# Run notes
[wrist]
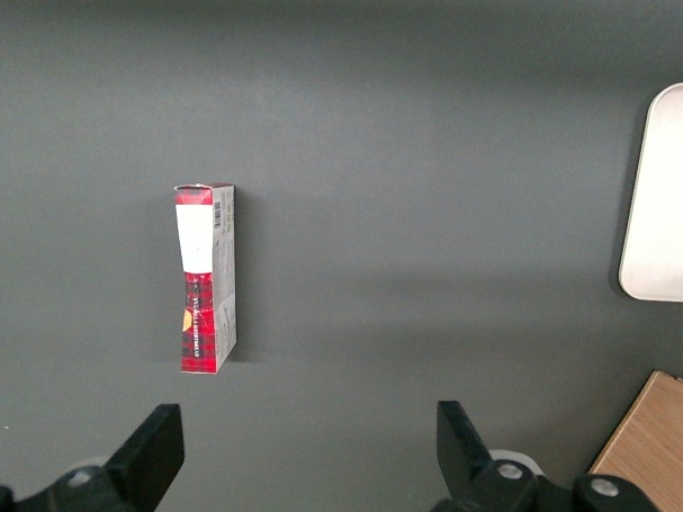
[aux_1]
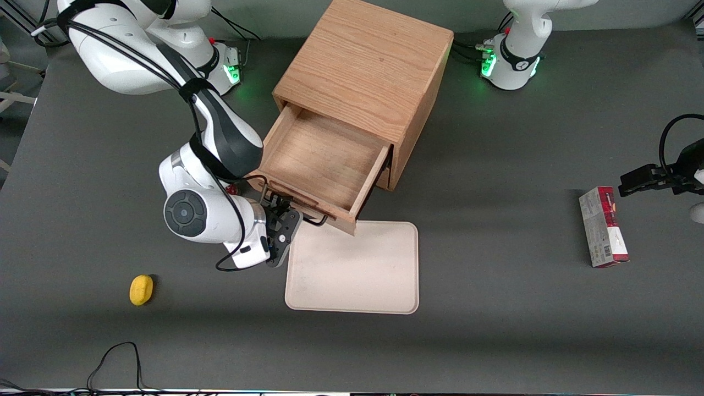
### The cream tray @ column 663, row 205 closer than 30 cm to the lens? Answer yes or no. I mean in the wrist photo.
no

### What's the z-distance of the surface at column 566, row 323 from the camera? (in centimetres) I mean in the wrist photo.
Around 56.3 cm.

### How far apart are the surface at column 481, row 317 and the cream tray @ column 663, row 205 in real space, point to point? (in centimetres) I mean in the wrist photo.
approx 25.9 cm

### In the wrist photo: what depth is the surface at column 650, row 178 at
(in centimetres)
That's 52.9 cm.

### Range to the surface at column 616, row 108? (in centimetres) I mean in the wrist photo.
The surface at column 616, row 108 sits about 51.8 cm away.

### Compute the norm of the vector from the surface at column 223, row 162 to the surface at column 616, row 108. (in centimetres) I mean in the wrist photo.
Around 46.8 cm.

